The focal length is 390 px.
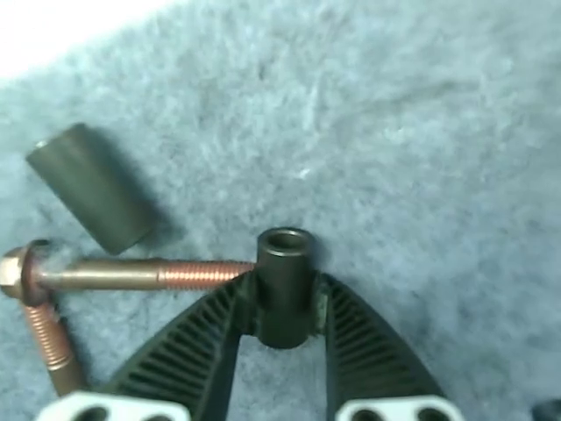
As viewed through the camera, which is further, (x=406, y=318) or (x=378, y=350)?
(x=406, y=318)

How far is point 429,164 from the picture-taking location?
0.105 meters

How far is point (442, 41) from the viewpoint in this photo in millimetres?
93

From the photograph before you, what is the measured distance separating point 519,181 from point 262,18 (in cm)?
7.8

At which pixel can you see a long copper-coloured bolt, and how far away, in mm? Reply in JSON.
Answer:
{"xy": [131, 274], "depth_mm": 115}

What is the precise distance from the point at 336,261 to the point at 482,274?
0.044 metres

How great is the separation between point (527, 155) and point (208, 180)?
8.4 centimetres

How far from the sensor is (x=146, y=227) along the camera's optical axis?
4.28 inches

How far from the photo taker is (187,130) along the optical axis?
10.2cm

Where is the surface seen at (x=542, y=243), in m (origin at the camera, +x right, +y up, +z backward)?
(0.072, -0.009, -0.113)

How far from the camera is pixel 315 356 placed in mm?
132

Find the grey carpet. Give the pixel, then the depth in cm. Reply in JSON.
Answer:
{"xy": [422, 132], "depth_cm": 10.1}

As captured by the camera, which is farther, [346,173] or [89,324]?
[89,324]

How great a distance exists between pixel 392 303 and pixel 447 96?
63 millimetres

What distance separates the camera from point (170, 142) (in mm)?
103

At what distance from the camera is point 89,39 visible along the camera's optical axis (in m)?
0.094

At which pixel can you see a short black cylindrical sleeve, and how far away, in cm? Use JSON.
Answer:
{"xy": [285, 263], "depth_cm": 10.7}

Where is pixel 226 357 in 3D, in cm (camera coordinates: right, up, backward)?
(-1.6, -3.6, -9.7)

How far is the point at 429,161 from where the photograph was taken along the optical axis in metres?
0.104

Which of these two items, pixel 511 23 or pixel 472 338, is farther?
pixel 472 338
